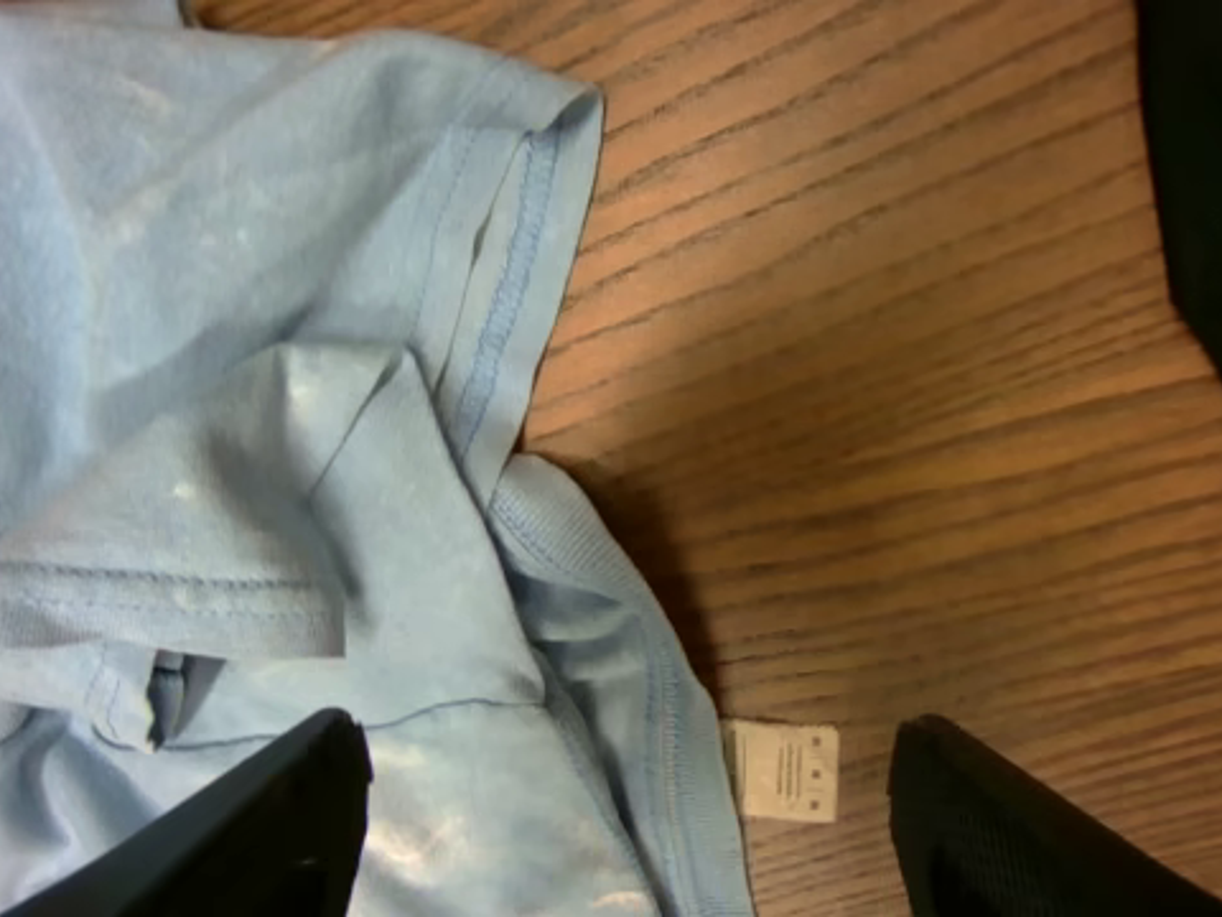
- If you measured straight from the cloth @ (194, 253) to the small white tag @ (777, 755) with a ruler, what would you get in centimeters? Round it. Number only.
= 17
- How wide is the small white tag @ (777, 755) from the gripper's point of view in centimeters? Round it. Number only.
= 3
- Which one is closer up, the cloth @ (194, 253) or the small white tag @ (777, 755)?
= cloth
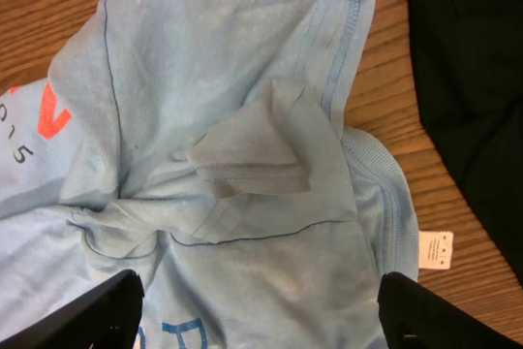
- If you measured straight from the small white tag @ (435, 240) to the cloth @ (169, 164) with a ruler, what would you get in centimeters? Round it. Number only.
= 18
